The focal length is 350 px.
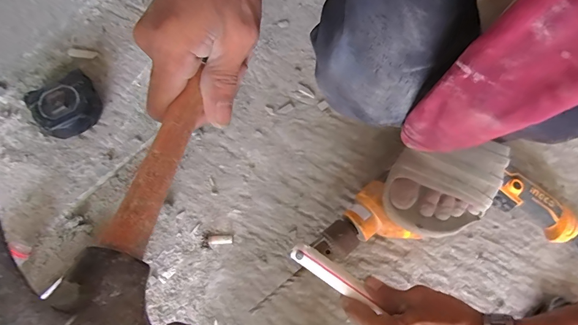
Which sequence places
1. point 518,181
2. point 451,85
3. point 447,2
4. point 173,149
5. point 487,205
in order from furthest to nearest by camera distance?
1. point 518,181
2. point 487,205
3. point 447,2
4. point 451,85
5. point 173,149

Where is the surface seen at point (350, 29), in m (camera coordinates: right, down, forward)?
(0.051, -0.111, 0.292)

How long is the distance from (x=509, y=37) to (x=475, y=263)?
0.374 metres

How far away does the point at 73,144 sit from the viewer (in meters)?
0.498

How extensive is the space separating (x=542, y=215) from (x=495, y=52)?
356 mm

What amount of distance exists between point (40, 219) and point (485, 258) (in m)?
0.595

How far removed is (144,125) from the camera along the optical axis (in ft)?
1.673

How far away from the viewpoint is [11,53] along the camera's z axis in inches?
19.69

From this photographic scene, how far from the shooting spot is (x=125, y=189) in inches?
18.95

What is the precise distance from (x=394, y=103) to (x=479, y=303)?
32.2 centimetres

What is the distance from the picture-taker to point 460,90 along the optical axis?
9.36 inches

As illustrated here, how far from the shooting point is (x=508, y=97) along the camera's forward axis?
21.0 cm

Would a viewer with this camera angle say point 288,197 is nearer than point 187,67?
No

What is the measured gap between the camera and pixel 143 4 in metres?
0.576

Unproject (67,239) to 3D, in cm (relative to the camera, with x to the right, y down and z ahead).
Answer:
(-28.9, 10.1, 46.0)

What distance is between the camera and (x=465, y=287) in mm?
466

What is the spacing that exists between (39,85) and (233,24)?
0.474 m

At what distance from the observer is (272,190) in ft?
1.626

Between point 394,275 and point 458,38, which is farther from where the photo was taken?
point 394,275

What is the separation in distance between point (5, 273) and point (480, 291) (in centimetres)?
51.0

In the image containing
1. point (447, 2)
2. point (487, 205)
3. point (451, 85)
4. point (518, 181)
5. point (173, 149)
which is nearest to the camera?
point (173, 149)

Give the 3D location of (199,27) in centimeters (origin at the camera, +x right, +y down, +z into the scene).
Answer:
(-4.8, -7.3, 18.9)
